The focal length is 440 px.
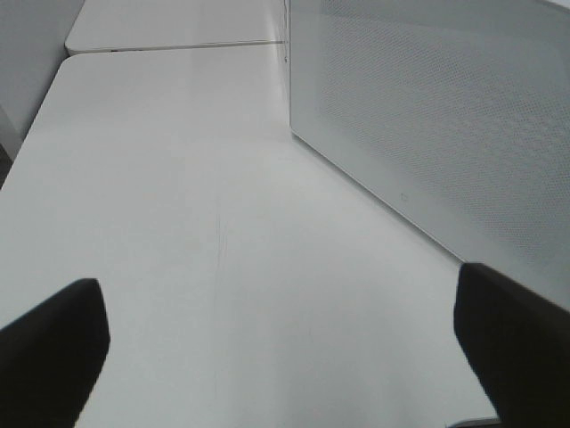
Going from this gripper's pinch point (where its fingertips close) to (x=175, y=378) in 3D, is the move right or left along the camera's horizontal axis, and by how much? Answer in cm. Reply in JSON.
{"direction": "left", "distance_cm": 8.9}

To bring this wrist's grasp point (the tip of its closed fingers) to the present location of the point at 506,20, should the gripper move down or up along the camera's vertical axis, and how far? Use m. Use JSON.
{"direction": "up", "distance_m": 0.139}

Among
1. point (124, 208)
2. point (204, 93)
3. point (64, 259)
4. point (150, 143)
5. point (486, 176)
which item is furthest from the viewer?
point (204, 93)

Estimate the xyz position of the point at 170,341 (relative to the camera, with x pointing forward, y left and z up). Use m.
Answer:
(0.389, 0.099, -0.129)

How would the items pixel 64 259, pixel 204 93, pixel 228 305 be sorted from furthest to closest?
pixel 204 93
pixel 64 259
pixel 228 305

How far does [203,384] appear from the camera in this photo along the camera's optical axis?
14.30 inches

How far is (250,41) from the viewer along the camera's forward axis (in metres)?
0.72

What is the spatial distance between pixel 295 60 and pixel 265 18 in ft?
1.13

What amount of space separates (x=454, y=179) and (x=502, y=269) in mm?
89

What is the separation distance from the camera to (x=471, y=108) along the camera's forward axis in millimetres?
324

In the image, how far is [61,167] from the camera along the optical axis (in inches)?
21.21

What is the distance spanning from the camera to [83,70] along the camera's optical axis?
678mm

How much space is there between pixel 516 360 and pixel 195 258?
0.38m

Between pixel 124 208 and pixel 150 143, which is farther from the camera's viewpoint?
pixel 150 143

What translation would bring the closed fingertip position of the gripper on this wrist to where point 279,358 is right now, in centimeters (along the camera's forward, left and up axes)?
(25.5, 0.3, -10.7)

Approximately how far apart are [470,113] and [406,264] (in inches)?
6.56

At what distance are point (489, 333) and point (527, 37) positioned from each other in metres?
0.23

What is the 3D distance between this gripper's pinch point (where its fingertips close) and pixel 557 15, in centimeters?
24.1

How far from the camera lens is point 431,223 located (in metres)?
0.43

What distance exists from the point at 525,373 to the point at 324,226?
374mm

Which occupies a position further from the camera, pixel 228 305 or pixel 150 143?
pixel 150 143

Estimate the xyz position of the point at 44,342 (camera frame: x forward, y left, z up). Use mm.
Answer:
(92, 49, -31)

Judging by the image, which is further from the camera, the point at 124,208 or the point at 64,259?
the point at 124,208

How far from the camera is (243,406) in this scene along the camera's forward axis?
351 mm

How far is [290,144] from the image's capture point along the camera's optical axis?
55.4 centimetres

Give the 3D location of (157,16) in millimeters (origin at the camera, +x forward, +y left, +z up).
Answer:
(782, 223, 314)

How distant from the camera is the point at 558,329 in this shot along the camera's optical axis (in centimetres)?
8.4
